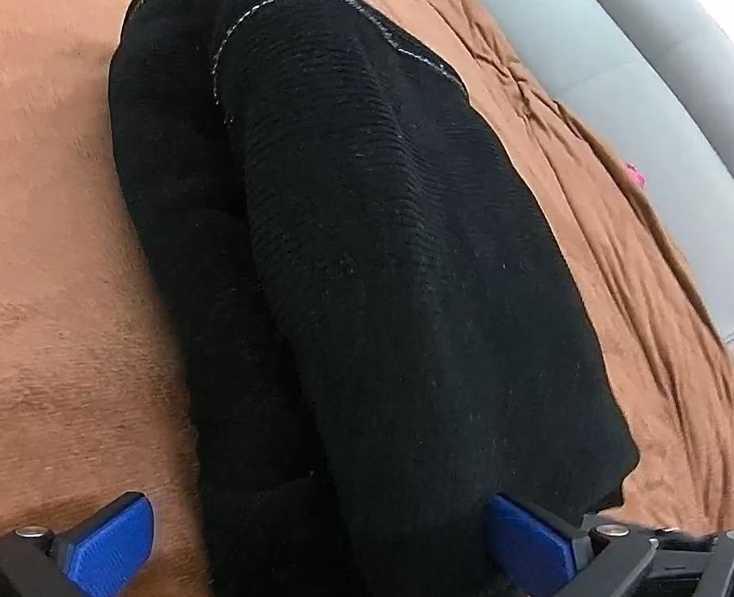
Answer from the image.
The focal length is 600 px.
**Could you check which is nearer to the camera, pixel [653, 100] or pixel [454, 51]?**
Pixel [454, 51]

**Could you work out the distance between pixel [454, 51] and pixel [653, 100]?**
~67.0cm

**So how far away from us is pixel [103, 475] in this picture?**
~16.9cm

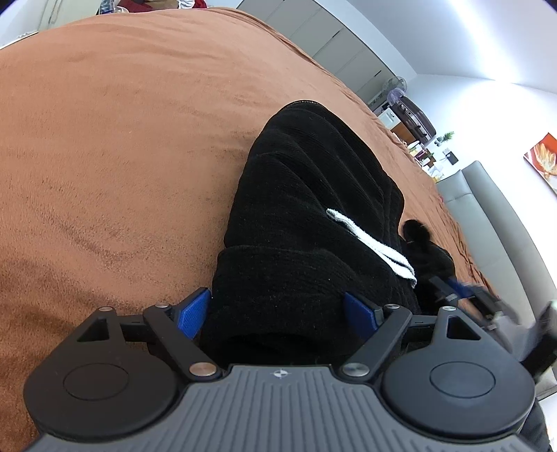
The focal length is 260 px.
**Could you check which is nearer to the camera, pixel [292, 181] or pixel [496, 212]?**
Pixel [292, 181]

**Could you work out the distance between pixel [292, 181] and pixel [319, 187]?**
~2.6cm

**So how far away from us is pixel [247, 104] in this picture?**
~35.4cm

